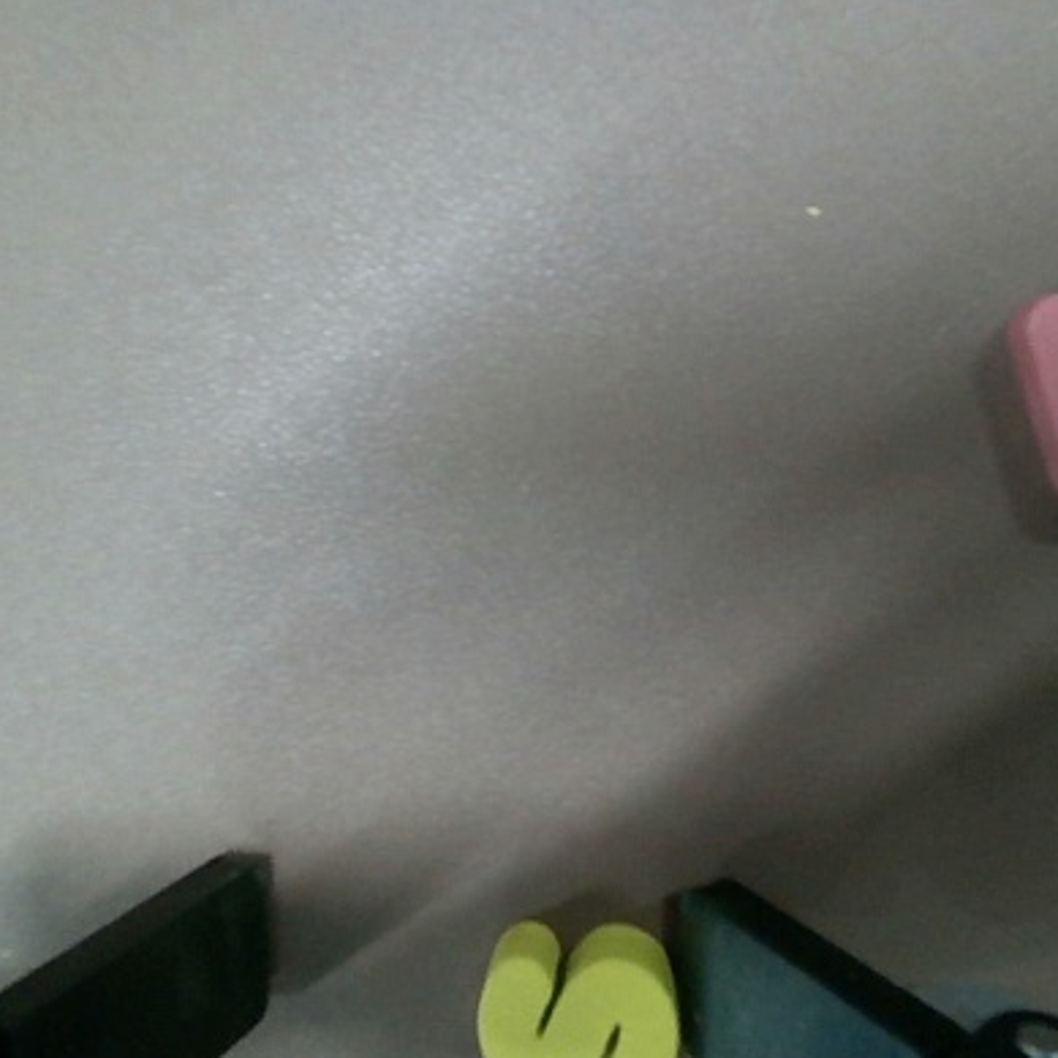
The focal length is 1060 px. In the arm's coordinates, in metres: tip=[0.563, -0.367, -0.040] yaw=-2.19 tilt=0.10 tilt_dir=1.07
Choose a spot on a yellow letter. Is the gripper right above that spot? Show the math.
Yellow letter: pixel (545, 1043)
Spot straight below the gripper: (483, 853)
Error right in the image ≈ 0.013 m
Error up in the image ≈ -0.006 m
Image right, in the arm's axes = (cos(yaw), sin(yaw)) = (cos(-2.19), sin(-2.19)) = (-0.580, -0.814)
Image up, in the arm's axes = (-sin(yaw), cos(yaw)) = (0.814, -0.580)
Move = error right × image right + error up × image up = 0.013 × (-0.580, -0.814) + (-0.006) × (0.814, -0.580) = (-0.012, -0.007) m
Goal = tip + move = (0.563, -0.367) + (-0.012, -0.007) = (0.551, -0.374) m
Length of the move = √((-0.012)² + (-0.007)²) = 0.014 m
Lined up (within 0.02 m)? 0.014 < 0.02, so yes
